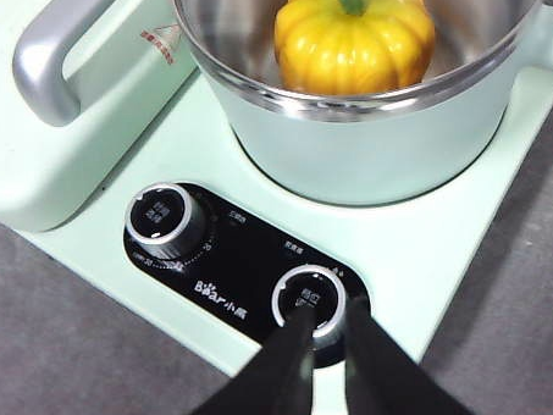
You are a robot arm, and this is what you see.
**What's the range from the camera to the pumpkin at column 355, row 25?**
25.2 centimeters.

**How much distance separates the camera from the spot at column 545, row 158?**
It's 32.1 centimeters away.

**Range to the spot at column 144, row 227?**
That's 26.7 centimeters.

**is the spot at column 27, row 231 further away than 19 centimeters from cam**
yes

